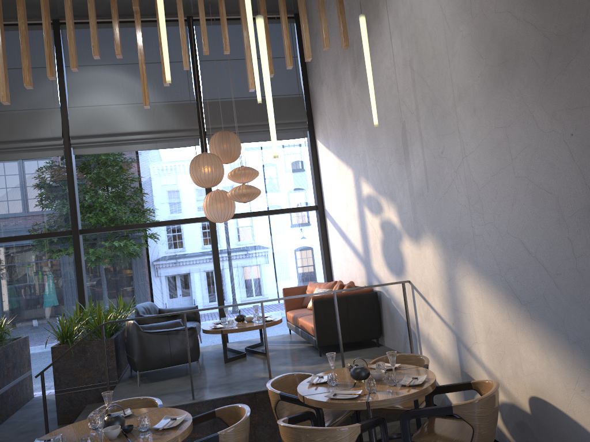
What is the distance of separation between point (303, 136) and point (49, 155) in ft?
13.2

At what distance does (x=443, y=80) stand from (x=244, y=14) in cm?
256

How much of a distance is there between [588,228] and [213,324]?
207 inches

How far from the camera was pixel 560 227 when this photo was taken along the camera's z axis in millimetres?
3130

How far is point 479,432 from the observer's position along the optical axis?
334 centimetres

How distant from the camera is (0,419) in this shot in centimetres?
623

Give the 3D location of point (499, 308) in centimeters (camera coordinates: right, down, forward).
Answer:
(155, 66, 386)

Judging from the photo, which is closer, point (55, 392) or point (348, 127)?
point (55, 392)

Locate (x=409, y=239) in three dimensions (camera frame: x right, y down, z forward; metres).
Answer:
(1.19, 0.20, 5.34)

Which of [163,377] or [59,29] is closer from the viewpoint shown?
[163,377]

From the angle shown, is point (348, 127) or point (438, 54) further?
point (348, 127)

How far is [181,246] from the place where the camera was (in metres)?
8.27

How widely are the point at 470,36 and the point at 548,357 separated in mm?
2372

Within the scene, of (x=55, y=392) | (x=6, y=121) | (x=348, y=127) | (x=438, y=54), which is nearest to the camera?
(x=438, y=54)

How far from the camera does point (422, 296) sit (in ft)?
16.9

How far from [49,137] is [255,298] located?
13.3 ft

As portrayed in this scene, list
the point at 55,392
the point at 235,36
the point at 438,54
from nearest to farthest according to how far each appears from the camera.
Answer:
the point at 438,54, the point at 55,392, the point at 235,36

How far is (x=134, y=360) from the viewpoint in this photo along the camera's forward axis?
5.79 m

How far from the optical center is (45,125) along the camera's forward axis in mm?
7828

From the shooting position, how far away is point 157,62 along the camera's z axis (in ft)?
27.1

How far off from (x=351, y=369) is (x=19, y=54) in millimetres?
7094

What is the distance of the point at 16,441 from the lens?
18.0ft

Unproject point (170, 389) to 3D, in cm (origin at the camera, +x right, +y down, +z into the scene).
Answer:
(-133, 180, 544)
